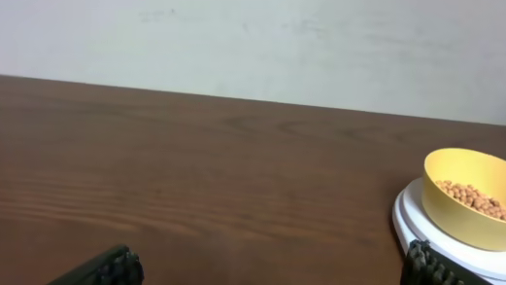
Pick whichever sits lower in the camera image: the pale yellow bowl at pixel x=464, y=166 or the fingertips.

In the camera image, the fingertips appear lower than the pale yellow bowl at pixel x=464, y=166.

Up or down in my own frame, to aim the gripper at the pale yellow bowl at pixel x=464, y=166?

It's down.

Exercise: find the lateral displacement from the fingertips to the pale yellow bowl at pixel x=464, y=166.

For the pale yellow bowl: 21.4 cm right.

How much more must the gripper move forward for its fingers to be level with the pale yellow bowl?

It's 24.1 cm.

